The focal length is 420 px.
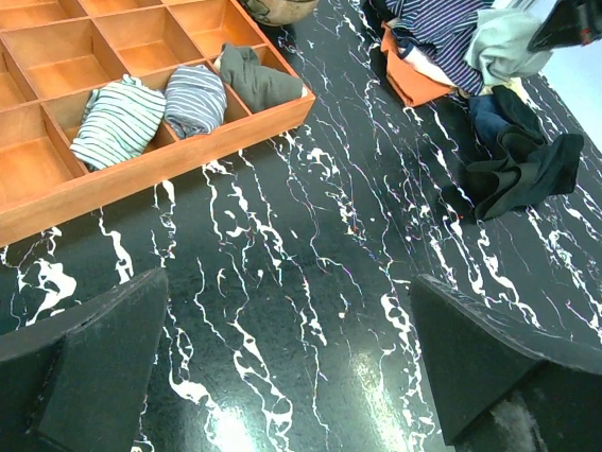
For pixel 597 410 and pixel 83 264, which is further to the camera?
pixel 83 264

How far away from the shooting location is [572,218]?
62.1 centimetres

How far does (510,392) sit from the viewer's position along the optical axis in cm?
8.3

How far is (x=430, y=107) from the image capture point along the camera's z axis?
2.029ft

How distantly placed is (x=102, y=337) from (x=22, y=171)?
33.4 cm

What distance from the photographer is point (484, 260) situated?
1.687 ft

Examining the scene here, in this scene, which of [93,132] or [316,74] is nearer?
[93,132]

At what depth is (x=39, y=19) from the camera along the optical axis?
1.428 ft

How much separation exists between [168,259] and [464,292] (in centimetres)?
33.0

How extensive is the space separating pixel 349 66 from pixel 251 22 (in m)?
0.17

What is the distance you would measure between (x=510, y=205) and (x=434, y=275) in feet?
0.55

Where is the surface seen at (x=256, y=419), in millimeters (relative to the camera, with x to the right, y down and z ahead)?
(-37, 159, 337)

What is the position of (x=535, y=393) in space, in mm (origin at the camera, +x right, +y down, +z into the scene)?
(42, 30, 74)

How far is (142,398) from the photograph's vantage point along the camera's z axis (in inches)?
4.85

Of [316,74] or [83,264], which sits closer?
[83,264]

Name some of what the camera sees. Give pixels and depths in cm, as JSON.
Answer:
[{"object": "underwear", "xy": [506, 40], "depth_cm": 59.5}]

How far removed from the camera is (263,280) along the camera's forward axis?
15.57 inches

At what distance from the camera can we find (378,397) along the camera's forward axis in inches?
15.08
